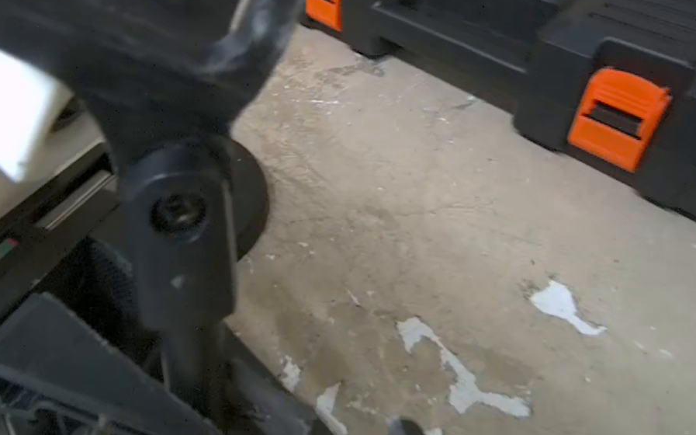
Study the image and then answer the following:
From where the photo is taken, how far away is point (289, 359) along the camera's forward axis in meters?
0.254

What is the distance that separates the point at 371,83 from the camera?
409 millimetres

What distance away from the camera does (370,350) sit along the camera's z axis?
0.262 m

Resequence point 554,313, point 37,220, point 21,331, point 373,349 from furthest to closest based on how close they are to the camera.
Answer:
point 554,313, point 373,349, point 37,220, point 21,331

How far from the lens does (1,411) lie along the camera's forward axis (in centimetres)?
12.0

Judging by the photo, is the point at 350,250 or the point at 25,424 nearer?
the point at 25,424

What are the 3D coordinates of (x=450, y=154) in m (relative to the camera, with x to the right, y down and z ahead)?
(0.062, -0.039, 0.358)

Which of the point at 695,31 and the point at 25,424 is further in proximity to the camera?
the point at 695,31

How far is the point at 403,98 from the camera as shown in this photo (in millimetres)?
398

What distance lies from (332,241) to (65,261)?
18.2 cm

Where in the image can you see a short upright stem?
[183, 256]

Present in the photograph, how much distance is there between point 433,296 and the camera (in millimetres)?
285

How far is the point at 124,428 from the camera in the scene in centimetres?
12.4

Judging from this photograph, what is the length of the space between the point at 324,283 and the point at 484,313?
0.078 metres

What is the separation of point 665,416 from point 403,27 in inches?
10.03

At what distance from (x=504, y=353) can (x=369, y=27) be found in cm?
24.3

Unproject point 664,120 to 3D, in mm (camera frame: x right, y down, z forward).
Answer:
(157, -48, 303)

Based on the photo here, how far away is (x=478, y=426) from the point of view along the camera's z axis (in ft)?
0.804
